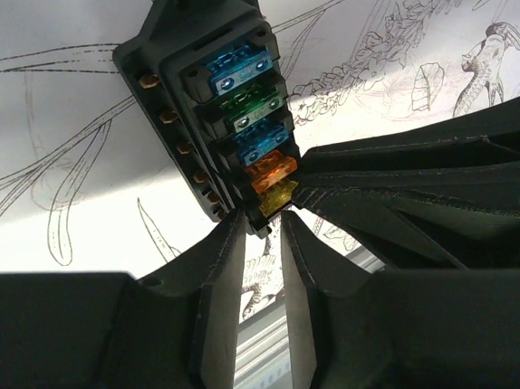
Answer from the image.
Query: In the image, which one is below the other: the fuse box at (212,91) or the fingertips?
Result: The fingertips.
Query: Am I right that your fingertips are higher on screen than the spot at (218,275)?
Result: Yes.
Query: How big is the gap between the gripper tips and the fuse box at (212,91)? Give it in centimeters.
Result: 6 centimetres.
